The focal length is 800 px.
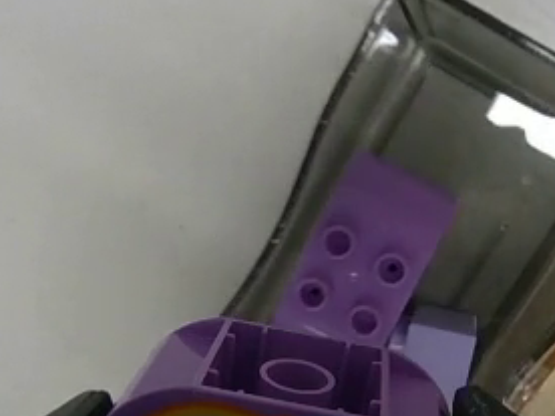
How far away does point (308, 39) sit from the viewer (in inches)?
10.06

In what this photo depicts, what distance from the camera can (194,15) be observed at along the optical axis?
0.26 metres

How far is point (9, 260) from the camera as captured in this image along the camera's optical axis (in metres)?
0.29

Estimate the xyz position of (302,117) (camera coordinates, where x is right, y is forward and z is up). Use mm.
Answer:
(8, 258, 28)

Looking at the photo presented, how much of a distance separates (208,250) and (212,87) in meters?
0.05

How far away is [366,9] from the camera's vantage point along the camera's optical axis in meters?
0.25

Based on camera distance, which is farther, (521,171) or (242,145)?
(242,145)

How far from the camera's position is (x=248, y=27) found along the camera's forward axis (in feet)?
0.85

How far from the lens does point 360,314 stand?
21.5 cm

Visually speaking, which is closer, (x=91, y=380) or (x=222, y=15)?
(x=222, y=15)

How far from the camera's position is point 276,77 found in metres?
0.26

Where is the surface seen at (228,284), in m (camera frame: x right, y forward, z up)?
(-0.016, 0.268, -0.026)

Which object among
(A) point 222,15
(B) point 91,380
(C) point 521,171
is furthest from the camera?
(B) point 91,380

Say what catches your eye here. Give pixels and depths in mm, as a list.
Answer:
- purple brick (292, 398): 128 mm

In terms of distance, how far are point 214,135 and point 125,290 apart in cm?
6.2

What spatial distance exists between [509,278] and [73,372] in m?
0.16

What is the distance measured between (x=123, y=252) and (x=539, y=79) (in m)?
0.15

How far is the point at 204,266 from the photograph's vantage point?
0.27m
